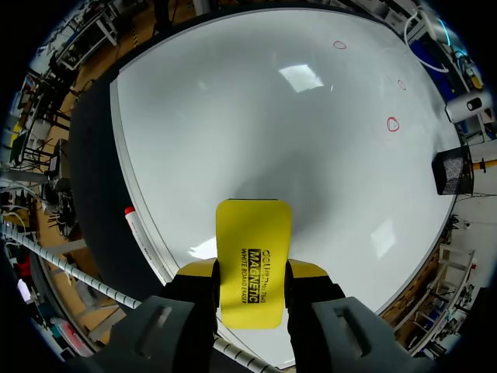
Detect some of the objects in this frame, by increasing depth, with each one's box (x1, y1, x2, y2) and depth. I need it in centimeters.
1. red and white marker: [124, 206, 166, 284]; 14.8 cm
2. whiteboard: [113, 9, 460, 366]; 16.0 cm

